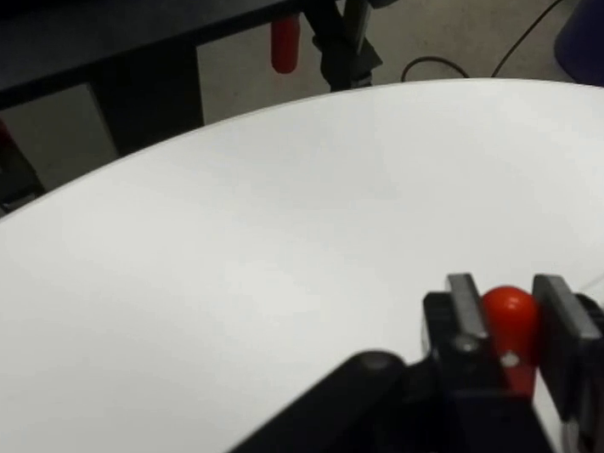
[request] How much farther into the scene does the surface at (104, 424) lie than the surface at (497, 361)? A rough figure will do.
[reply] 15 cm
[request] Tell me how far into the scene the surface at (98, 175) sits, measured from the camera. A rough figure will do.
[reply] 30 cm
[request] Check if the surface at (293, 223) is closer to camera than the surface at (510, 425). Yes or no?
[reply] No
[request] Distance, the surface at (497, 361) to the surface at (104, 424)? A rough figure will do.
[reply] 20 cm
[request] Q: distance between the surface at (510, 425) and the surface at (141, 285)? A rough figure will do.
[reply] 22 cm
